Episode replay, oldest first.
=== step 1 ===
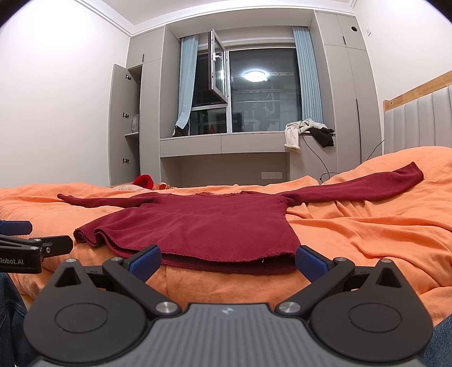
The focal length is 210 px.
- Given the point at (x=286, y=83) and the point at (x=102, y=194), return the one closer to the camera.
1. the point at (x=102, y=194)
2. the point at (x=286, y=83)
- 1
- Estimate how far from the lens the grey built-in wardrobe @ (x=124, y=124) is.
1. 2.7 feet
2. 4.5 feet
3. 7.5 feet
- 3
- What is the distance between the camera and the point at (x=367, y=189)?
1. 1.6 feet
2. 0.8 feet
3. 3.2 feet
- 1
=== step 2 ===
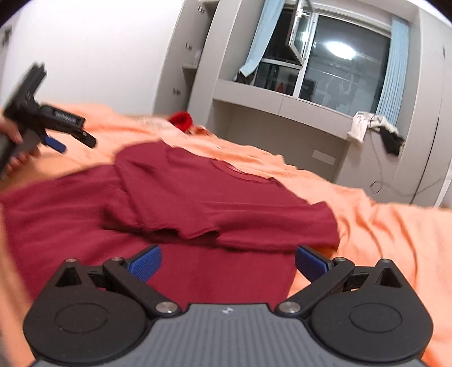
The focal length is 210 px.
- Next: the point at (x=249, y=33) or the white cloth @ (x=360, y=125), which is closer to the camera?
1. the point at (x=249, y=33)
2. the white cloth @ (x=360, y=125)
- 2
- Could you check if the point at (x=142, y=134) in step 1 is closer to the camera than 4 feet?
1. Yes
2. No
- 2
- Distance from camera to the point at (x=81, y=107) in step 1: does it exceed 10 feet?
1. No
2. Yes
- 1
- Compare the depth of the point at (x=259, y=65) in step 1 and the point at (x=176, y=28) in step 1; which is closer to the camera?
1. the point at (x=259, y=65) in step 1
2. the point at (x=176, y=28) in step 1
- 2
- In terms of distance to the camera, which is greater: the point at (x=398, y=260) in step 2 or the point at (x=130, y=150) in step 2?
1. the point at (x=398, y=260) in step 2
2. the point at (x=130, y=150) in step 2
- 2
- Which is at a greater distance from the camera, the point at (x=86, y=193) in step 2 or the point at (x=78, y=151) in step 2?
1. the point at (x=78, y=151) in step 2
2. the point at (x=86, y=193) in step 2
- 1
